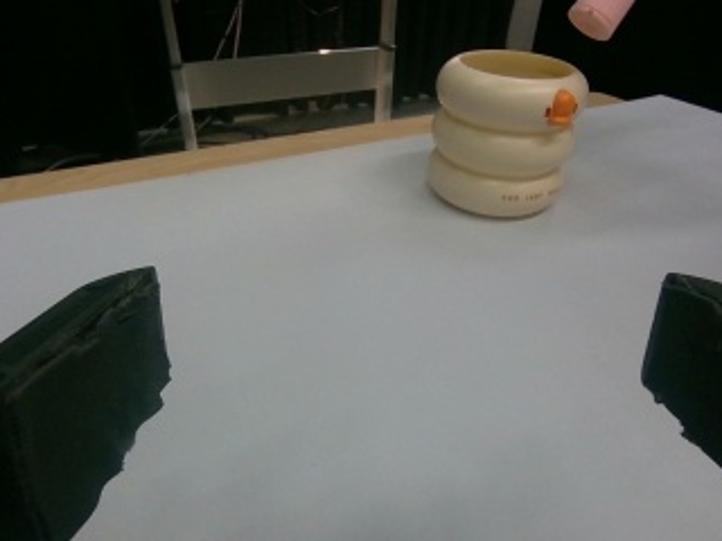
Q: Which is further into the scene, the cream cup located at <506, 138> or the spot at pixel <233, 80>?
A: The spot at pixel <233, 80>.
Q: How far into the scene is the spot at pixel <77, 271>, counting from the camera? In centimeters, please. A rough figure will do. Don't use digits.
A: Twenty-nine centimetres.
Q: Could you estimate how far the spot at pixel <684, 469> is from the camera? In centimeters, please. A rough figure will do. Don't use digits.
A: Twenty centimetres.
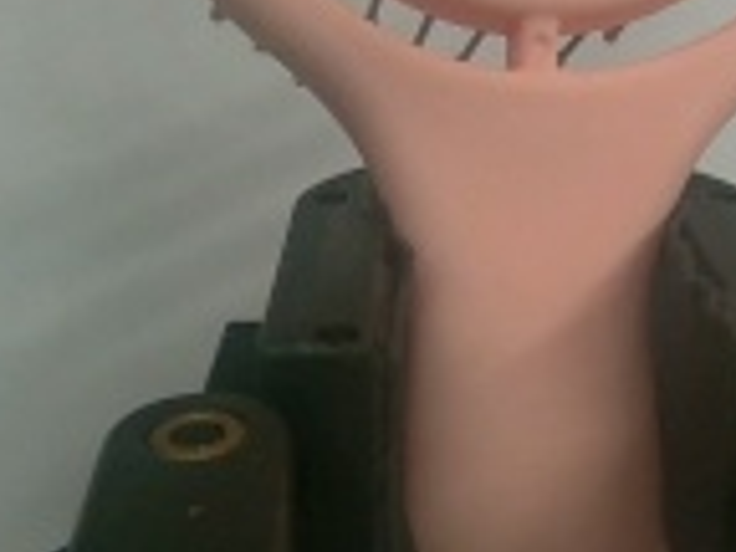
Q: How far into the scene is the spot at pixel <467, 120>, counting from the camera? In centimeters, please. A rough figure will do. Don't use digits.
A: Seven centimetres.
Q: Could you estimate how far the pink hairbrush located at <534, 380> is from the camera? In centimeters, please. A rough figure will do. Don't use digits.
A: Eight centimetres.
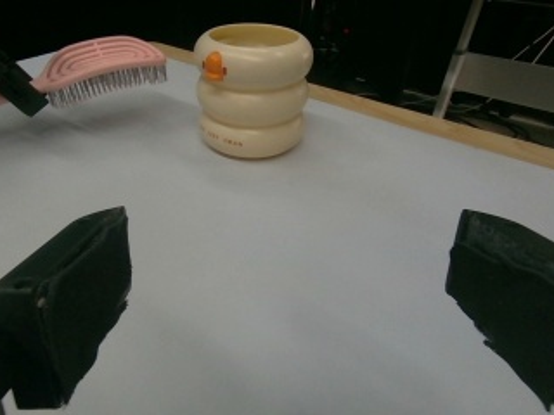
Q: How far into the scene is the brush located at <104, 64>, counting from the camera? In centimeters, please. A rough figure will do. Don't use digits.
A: Thirty-three centimetres.
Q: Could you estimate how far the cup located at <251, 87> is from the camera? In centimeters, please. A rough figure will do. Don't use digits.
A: Thirty centimetres.
